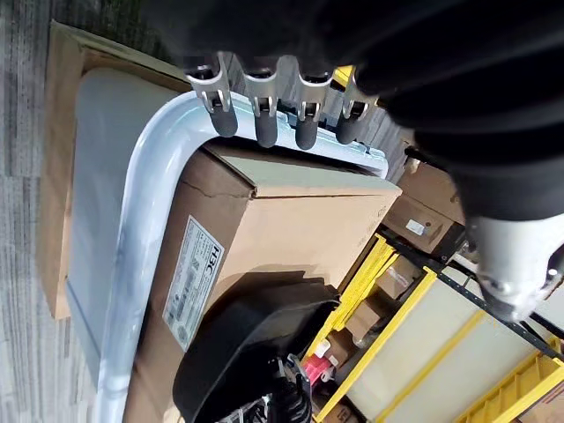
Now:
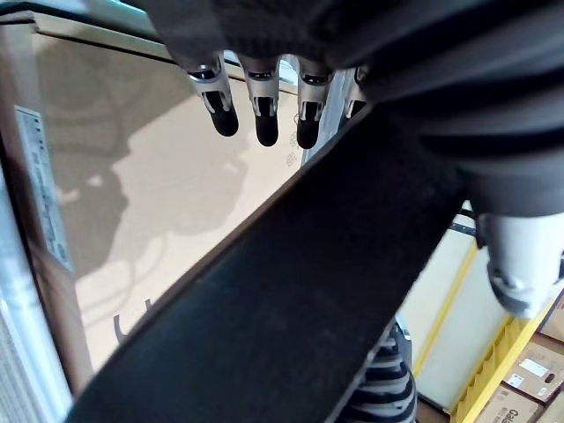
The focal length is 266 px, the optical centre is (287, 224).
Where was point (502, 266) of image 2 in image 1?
on the gripper
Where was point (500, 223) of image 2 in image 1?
on the gripper
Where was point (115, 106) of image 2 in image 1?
hidden
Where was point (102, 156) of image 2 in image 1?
hidden
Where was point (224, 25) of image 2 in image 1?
on the gripper
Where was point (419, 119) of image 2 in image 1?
on the gripper
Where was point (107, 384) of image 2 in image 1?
on the gripper
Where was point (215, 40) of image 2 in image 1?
on the gripper
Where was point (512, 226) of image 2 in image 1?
on the gripper
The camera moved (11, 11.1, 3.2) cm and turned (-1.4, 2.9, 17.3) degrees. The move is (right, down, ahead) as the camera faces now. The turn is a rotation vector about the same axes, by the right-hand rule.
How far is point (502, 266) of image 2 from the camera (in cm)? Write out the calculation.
In image 1: it moves with the camera, so can't triangulate
Estimated depth ~ 8.0 cm
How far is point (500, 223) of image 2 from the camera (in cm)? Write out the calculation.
In image 1: it moves with the camera, so can't triangulate
Estimated depth ~ 7.0 cm
